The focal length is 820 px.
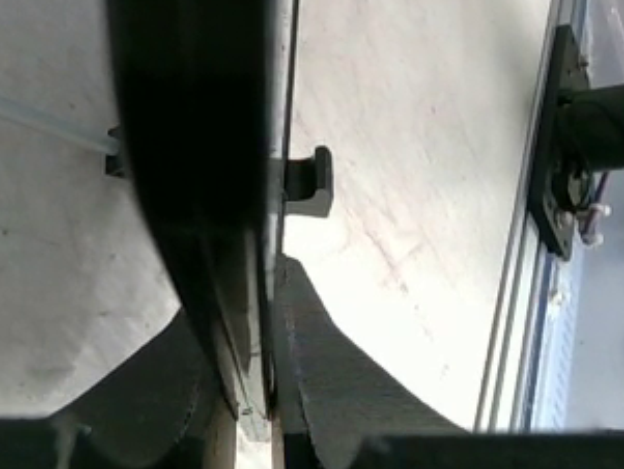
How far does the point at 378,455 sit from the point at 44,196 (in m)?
0.185

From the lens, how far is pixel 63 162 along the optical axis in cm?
21.1

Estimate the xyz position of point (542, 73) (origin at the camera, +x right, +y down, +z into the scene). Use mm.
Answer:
(170, -120, 608)

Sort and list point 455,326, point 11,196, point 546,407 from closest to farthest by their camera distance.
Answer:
point 11,196, point 455,326, point 546,407

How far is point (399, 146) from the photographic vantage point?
0.388m

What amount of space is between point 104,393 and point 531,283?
487 mm

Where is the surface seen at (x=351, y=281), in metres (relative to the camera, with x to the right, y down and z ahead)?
(0.016, 0.019, 0.343)

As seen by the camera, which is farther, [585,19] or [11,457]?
[585,19]

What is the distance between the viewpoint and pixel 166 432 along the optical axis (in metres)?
0.074

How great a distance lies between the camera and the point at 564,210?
592mm

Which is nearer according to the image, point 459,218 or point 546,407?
point 459,218

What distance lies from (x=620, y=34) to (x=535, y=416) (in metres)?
0.512

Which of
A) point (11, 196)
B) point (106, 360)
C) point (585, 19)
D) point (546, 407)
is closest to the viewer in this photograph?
point (11, 196)

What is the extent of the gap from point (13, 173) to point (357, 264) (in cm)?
17.8

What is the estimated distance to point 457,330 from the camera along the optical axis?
0.435 metres

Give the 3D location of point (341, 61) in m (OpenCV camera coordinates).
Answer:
(0.012, -0.074, 0.345)

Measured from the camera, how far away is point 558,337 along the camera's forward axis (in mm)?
580

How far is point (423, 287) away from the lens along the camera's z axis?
1.327ft

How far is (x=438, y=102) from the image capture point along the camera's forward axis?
435 millimetres

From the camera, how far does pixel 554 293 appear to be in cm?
57.9

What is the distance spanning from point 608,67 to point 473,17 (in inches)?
14.80

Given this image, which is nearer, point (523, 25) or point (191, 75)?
point (191, 75)

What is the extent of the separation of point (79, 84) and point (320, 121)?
5.07 inches
